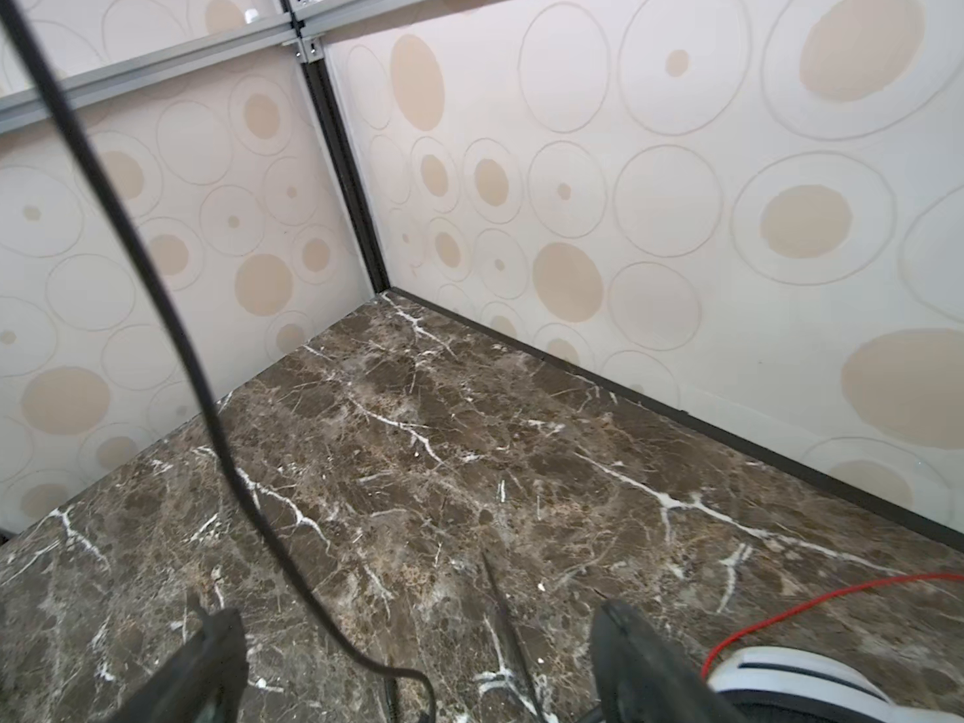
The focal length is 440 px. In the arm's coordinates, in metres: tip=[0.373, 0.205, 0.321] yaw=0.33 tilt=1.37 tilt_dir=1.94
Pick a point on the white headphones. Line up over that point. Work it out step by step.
White headphones: at (801, 678)
Going straight down, the gripper lands: below the picture
Gap right in the picture: about 0.170 m
Gap up in the picture: about 0.048 m
Picture right, in the arm's axes = (cos(yaw), sin(yaw)) = (cos(0.33), sin(0.33)) = (0.946, 0.324)
Picture up, in the arm's axes = (-sin(yaw), cos(yaw)) = (-0.324, 0.946)
Move = gap right * picture right + gap up * picture up = 0.170 * (0.946, 0.324) + 0.048 * (-0.324, 0.946) = (0.145, 0.100) m
Goal = tip + move = (0.373, 0.205) + (0.145, 0.100) = (0.518, 0.305) m
Length of the move = sqrt(0.145^2 + 0.100^2) = 0.176 m
Lined up already (within 0.02 m)? 0.176 >= 0.02, so no
